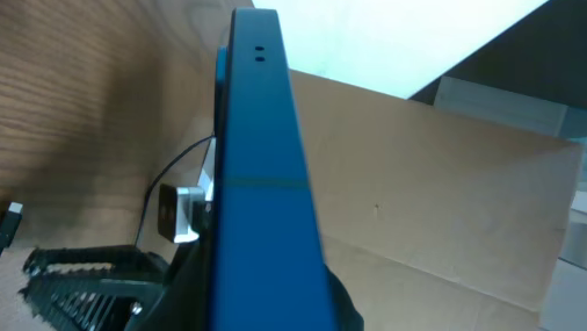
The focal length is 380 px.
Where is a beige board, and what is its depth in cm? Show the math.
Pixel: (443, 187)
Opposite edges: (400, 264), (439, 111)
Apparent size = √((439 - 400)² + (264 - 111)²) = 158 px
True size ≈ 40.3 cm
Depth = focal length · true size / apparent size = 380 · 40.3 / 158 = 96.9 cm
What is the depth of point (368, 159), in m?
0.999
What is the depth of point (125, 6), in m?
0.309
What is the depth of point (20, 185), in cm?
25.4
